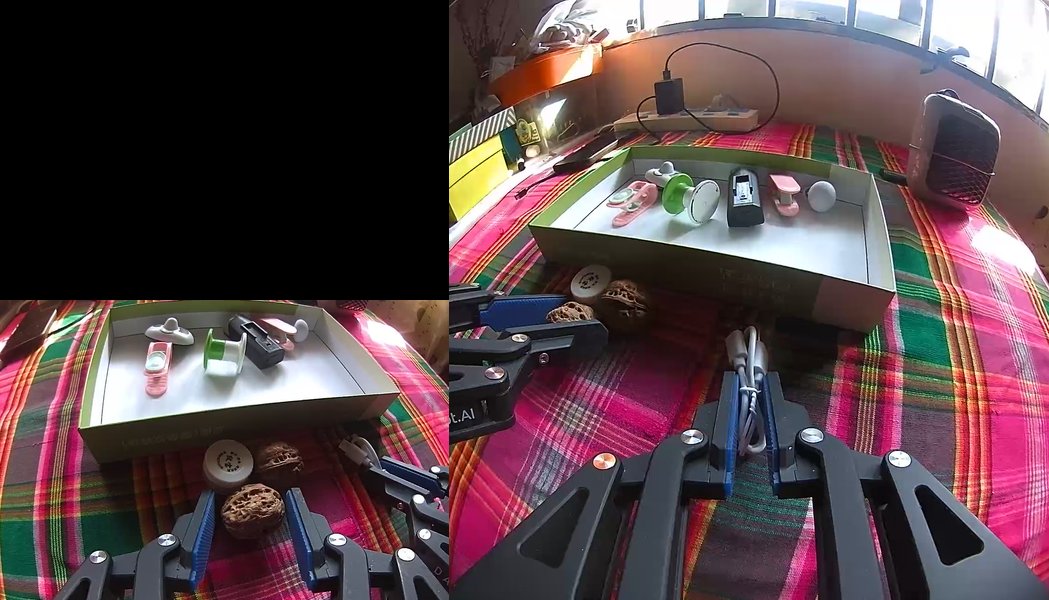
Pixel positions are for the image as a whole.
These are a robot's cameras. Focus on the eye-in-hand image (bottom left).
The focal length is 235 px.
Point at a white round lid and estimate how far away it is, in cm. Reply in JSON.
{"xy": [227, 464], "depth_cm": 12.2}
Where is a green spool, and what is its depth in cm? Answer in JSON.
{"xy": [224, 354], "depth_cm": 17.4}
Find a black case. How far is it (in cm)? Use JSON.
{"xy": [258, 343], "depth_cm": 19.4}
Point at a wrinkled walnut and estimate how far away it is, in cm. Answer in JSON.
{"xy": [253, 511], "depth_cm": 10.4}
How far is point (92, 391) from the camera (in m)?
0.12
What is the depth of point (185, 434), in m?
0.13
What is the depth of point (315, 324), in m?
0.26
